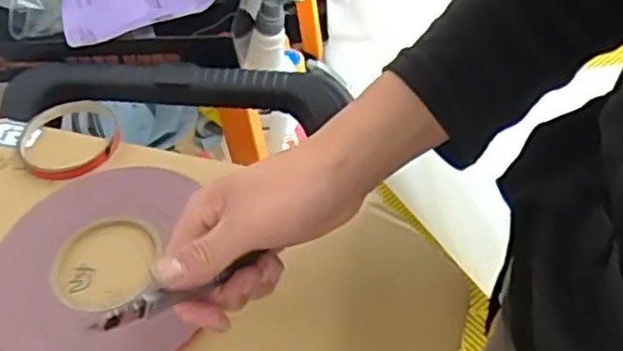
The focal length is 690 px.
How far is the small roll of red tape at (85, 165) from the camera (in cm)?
61.7
